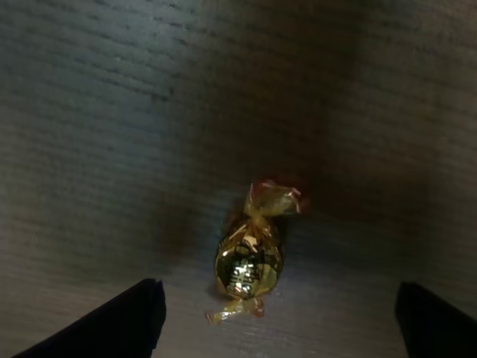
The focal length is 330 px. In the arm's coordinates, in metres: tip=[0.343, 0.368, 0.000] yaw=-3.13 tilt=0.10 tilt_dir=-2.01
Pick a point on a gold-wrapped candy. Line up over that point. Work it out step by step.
Gold-wrapped candy: at (249, 257)
Where the gripper would land: (284, 262)
Offset right in the picture ≈ -0.011 m
Offset up in the picture ≈ 0.013 m
Picture right, in the arm's axes = (cos(yaw), sin(yaw)) = (cos(-3.13), sin(-3.13)) = (-1.000, -0.012)
Picture up, in the arm's axes = (-sin(yaw), cos(yaw)) = (0.012, -1.000)
Move = offset right · picture right + offset up · picture up = -0.011 · (-1.000, -0.012) + 0.013 · (0.012, -1.000) = (0.011, -0.013) m
New position = tip + move = (0.343, 0.368) + (0.011, -0.013) = (0.354, 0.355) m
Length of the move = √(0.011² + (-0.013)²) = 0.017 m
Lined up to begin with (within 0.02 m)? 0.017 < 0.02, so yes
